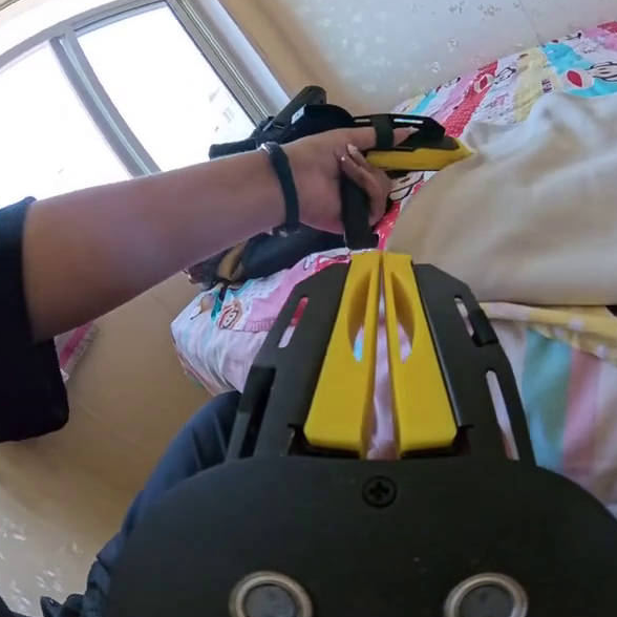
Determine whether pixel column 352, row 490 or pixel column 127, row 359 is closer to the camera.
=> pixel column 352, row 490
What's the range from the camera to pixel column 289, row 51, in metres?
=> around 1.42 m
camera to pixel column 149, row 435 distance pls
(in metres)
=> around 1.24 m
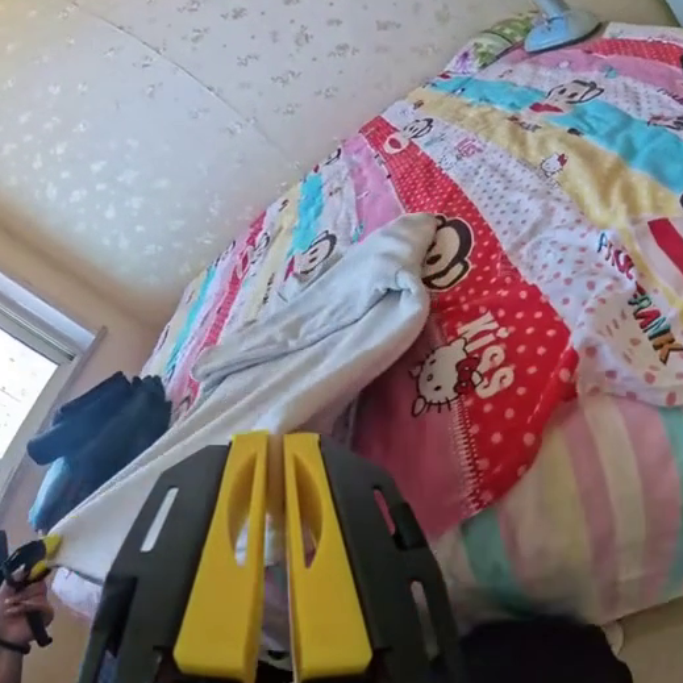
Determine whether pixel column 159, row 620 or pixel column 11, row 371 is closer to the camera.
=> pixel column 159, row 620
What's the range from the camera to pixel column 465, row 183, in metres?
=> around 0.63 m
camera to pixel column 45, row 296 distance pls
(in metres)
=> around 1.62 m
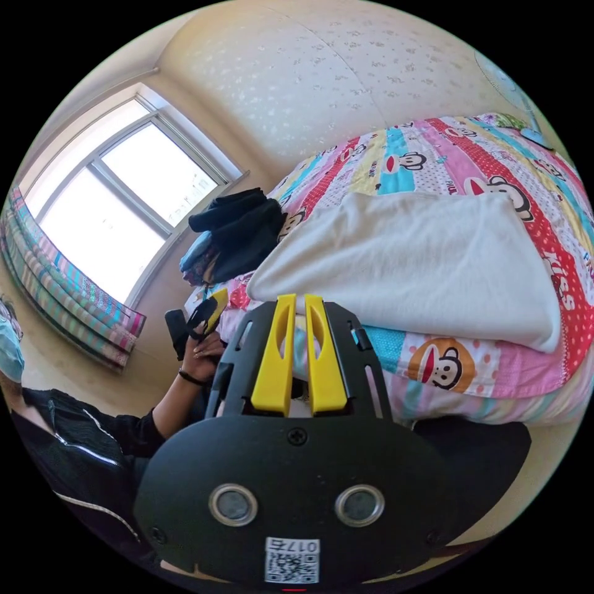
Determine whether pixel column 216, row 173 or pixel column 426, row 411 is closer to the camera.
=> pixel column 426, row 411
What's the range from the camera to pixel column 205, row 159, in metres?
=> around 1.22 m
camera to pixel column 296, row 286 distance pls
(in metres)
=> around 0.30 m
